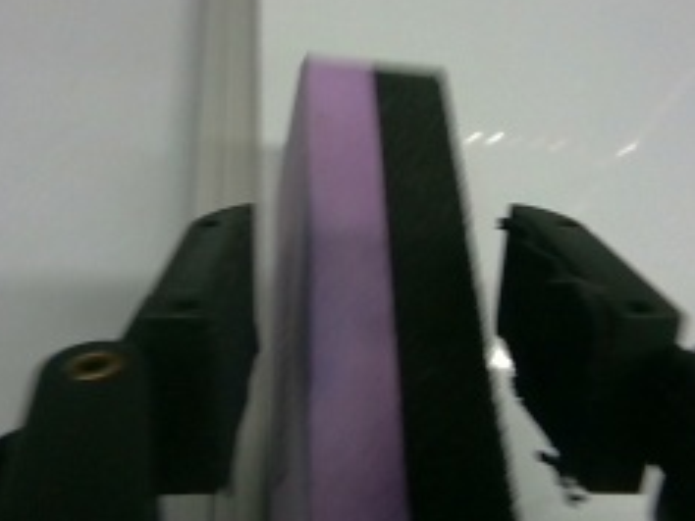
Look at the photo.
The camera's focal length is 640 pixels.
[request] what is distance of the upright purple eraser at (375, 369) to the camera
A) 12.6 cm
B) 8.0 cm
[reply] B) 8.0 cm
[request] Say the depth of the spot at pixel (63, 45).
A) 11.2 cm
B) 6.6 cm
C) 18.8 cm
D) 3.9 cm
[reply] C) 18.8 cm
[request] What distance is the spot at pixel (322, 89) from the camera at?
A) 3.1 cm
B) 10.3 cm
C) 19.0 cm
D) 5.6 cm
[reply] B) 10.3 cm
